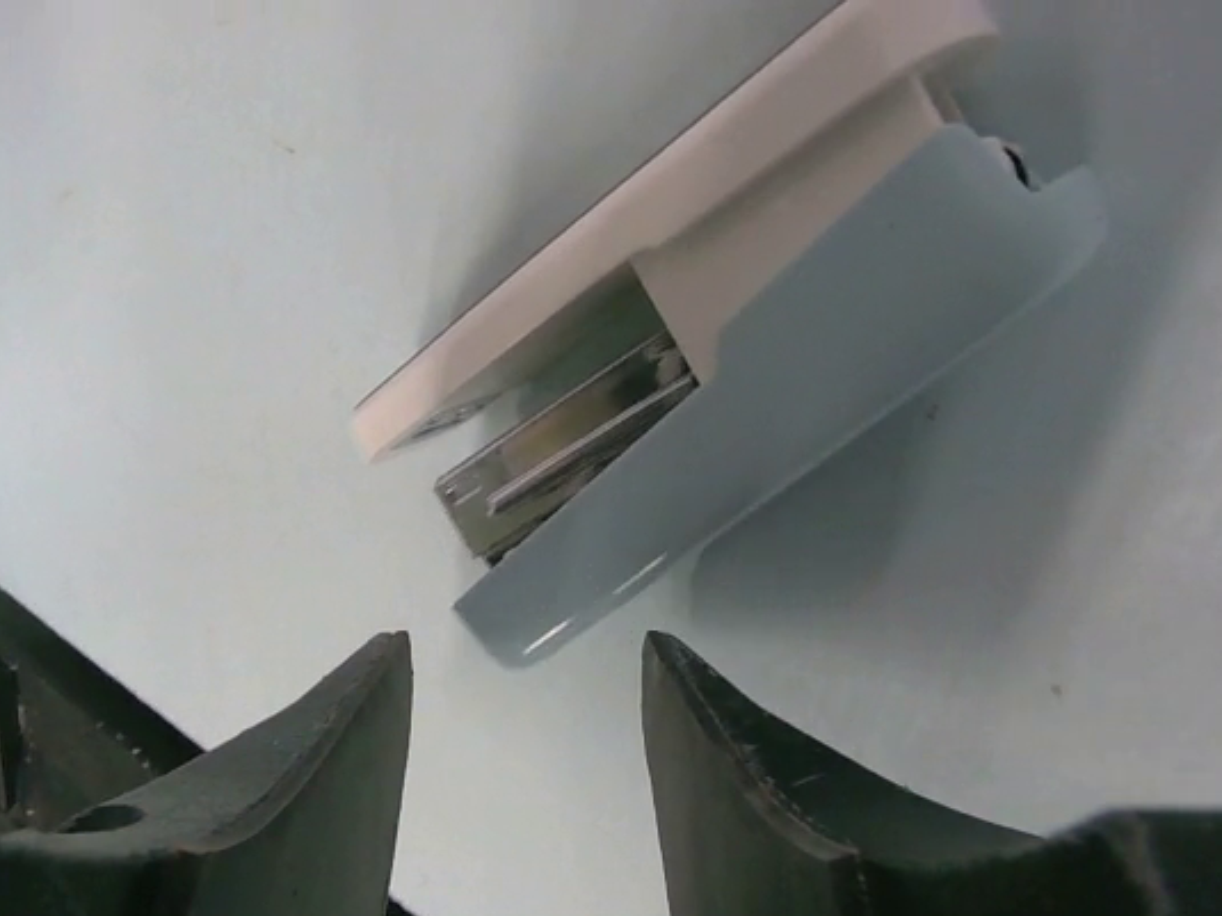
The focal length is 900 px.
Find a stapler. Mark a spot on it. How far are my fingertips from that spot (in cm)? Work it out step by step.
Where the fingertips would meet: pixel (523, 656), depth ≈ 14.9 cm
Stapler: pixel (791, 284), depth ≈ 10.7 cm
Ahead = object depth - fingertip depth = 10.7 - 14.9 = -4.2 cm
Right of the fingertips ≈ 3.3 cm
Down from the fingertips ≈ -4.9 cm
Straight-line distance = √(ahead² + right² + down²) = √((-4.2)² + 3.3² + (-4.9)²) = 7.2 cm
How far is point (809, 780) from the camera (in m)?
0.09
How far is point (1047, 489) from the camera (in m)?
0.12
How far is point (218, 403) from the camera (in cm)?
21.1
